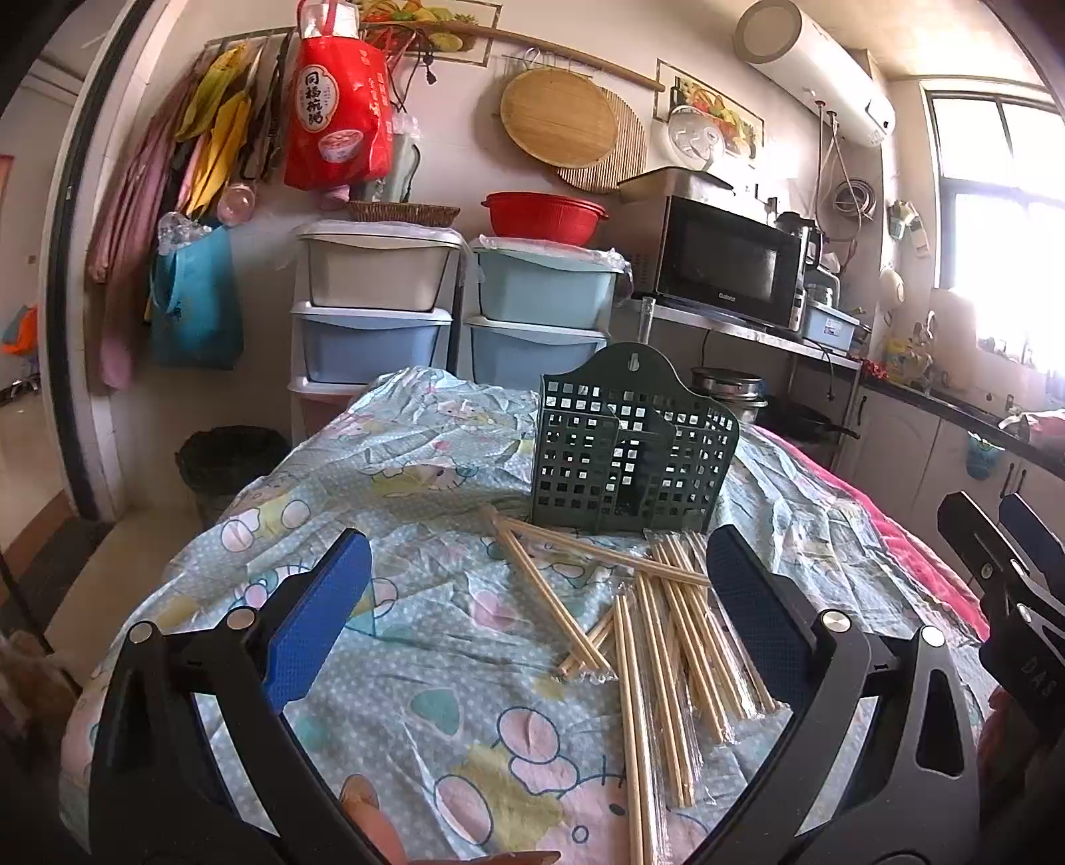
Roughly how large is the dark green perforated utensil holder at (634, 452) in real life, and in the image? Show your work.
Actual size ~ 17.5 cm
Edge pixels: (629, 530), (646, 345)
Size in the image = sqrt((646 - 629)**2 + (530 - 345)**2) = 186 px
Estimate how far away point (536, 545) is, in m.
0.322
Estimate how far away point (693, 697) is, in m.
0.181
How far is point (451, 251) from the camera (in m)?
0.816
